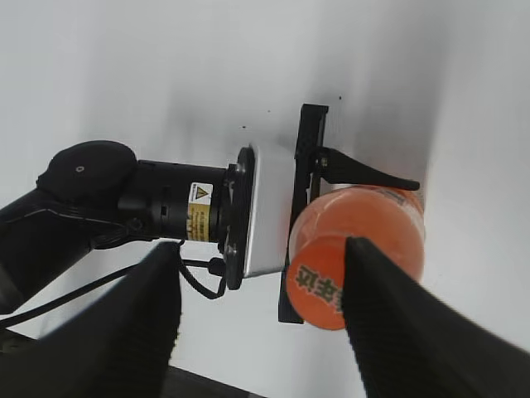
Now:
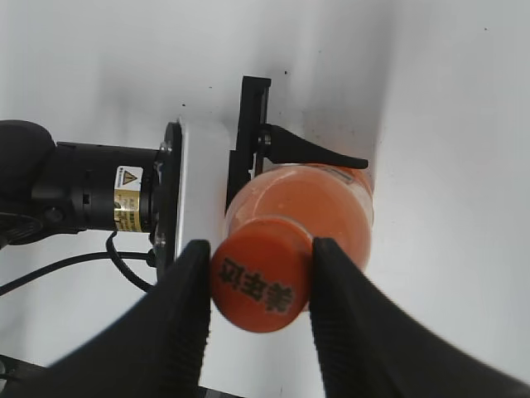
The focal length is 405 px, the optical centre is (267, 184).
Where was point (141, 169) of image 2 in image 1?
[211, 185]
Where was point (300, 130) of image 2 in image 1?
[353, 151]
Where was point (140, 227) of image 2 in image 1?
[208, 237]
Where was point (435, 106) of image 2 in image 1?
[488, 130]
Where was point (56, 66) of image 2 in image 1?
[131, 91]
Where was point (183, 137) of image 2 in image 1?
[256, 160]
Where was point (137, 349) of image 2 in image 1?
on the gripper
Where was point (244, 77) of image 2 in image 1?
[304, 105]
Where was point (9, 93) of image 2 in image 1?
[89, 113]
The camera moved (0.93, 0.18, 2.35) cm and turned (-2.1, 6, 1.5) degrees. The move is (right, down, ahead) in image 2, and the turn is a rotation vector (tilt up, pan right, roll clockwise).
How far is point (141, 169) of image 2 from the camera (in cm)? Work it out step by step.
Match in image 1: (211, 185)
Lens distortion: small
Without the rotation = (211, 185) rotated by (2.1, -6, -1.5) degrees = (167, 172)
Disparity in x = 167 − 141 = 26 px
Pixels from centre = 167 − 267 = -100 px
Depth = (focal length × move right − pixels from centre × move ahead) ÷ disparity = (405 × 0.93 − (-100) × 2.35) ÷ 26 = (376.65 − (-235)) ÷ 26 = 611.65 ÷ 26 = 23.5 cm
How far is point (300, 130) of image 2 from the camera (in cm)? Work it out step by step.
Match in image 1: (353, 151)
Lens distortion: small
Without the rotation = (353, 151) rotated by (2.1, -6, -1.5) degrees = (309, 135)
Disparity in x = 309 − 300 = 9 px, too small to triangulate
Depth ≈ 34.7 cm
